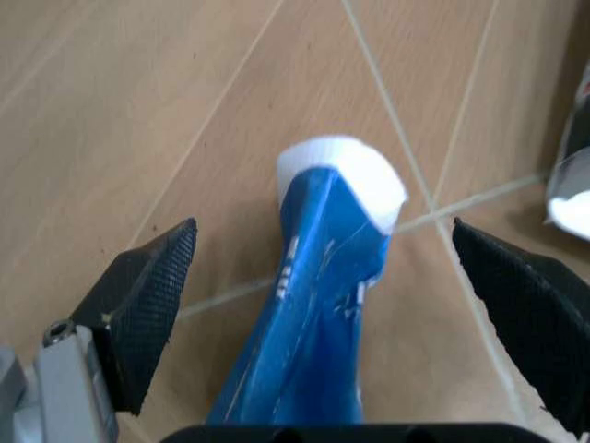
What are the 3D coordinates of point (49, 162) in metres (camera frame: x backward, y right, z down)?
(-0.185, -0.153, -0.028)

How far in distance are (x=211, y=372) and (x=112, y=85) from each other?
6.40 inches

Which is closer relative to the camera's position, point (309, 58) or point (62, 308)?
point (62, 308)

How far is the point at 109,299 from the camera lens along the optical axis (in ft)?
0.246

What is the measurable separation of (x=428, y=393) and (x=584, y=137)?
0.449ft

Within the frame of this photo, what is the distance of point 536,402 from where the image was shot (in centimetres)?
12.9

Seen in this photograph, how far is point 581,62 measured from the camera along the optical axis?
7.33 inches

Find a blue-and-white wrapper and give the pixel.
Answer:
(323, 305)

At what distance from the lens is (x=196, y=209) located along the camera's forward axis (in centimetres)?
16.9

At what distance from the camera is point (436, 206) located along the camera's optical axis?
161 mm

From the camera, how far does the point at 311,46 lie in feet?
0.668

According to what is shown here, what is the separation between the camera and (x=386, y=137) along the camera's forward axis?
0.177 metres

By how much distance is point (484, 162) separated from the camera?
0.550 feet

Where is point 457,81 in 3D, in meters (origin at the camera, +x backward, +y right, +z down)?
(-0.187, 0.105, -0.067)

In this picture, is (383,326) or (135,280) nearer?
(135,280)

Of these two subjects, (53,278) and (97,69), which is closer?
(53,278)

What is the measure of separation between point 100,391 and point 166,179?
125 mm

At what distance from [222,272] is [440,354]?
4.34 inches
